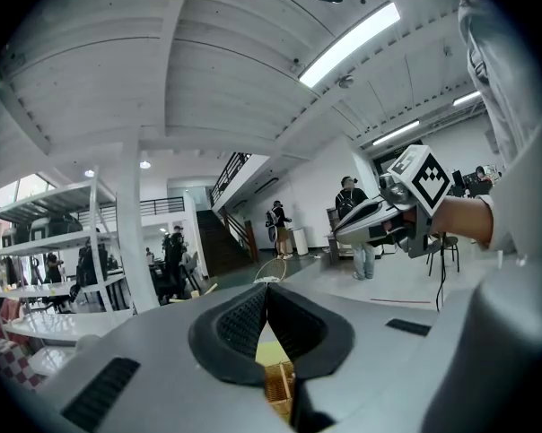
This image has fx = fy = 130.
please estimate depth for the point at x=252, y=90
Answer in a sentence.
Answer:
From the viewpoint of this photo, the point at x=252, y=90 is 1.36 m away.
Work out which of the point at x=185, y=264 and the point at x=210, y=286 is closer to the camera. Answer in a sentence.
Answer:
Checking the point at x=185, y=264 against the point at x=210, y=286, the one with less depth is the point at x=185, y=264.
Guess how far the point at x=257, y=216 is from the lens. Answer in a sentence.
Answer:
The estimated depth of the point at x=257, y=216 from the camera is 5.61 m.
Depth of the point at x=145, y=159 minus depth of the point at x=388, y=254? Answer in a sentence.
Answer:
The depth of the point at x=145, y=159 exceeds that of the point at x=388, y=254 by 2.21 m.
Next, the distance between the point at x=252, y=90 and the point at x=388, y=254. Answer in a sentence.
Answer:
As the crow flies, the point at x=252, y=90 to the point at x=388, y=254 is 3.87 m.
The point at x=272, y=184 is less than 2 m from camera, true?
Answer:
no
